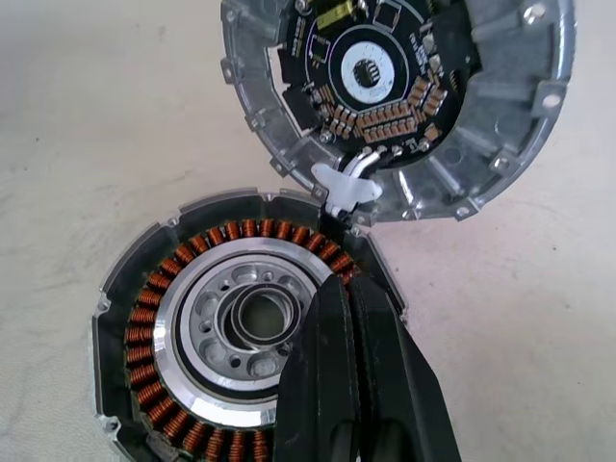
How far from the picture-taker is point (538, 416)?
0.121 meters

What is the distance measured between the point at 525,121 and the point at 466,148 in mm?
15

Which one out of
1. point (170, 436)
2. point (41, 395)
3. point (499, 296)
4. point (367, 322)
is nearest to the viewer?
point (367, 322)

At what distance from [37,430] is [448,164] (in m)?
0.144

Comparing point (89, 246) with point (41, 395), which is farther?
point (89, 246)

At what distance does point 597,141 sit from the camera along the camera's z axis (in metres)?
0.188

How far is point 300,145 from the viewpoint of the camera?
123 millimetres

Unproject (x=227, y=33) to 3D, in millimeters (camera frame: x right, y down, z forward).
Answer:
(-22, -58, 113)

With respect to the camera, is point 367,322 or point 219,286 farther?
point 219,286

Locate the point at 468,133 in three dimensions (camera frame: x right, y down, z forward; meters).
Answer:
(0.040, -0.023, 0.092)

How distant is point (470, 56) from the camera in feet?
0.279

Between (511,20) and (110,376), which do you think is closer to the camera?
(511,20)

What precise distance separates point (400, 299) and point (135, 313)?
0.079 m

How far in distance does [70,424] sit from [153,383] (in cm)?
3.5

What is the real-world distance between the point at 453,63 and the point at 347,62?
0.028m

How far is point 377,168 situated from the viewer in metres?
0.114

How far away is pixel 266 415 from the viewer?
10.4cm

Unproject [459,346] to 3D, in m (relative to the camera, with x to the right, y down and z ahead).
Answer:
(0.055, 0.041, 0.134)

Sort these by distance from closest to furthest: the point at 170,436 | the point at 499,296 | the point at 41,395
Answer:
1. the point at 170,436
2. the point at 41,395
3. the point at 499,296

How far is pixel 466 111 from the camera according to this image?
9.0 cm

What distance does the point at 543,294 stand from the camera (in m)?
0.144

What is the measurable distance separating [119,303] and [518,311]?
0.138m

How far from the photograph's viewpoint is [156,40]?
237 mm
